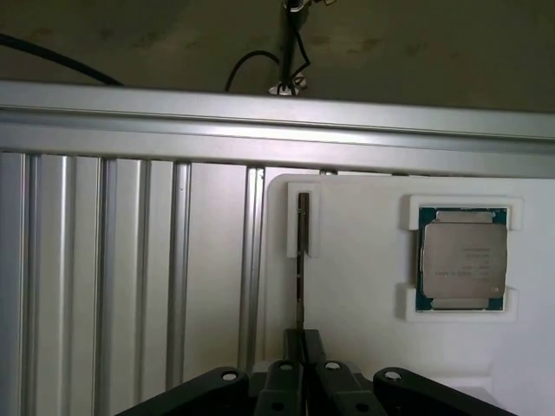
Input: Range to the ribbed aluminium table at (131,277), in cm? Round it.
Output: 19 centimeters.
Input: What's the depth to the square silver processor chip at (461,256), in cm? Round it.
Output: 17 centimeters.
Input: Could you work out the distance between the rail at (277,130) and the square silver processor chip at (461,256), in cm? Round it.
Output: 12 centimeters.
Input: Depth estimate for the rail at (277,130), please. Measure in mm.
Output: 187 millimeters.
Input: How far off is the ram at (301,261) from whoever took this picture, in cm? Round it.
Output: 18 centimeters.
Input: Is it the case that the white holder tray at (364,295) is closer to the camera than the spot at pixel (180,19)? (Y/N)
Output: Y.
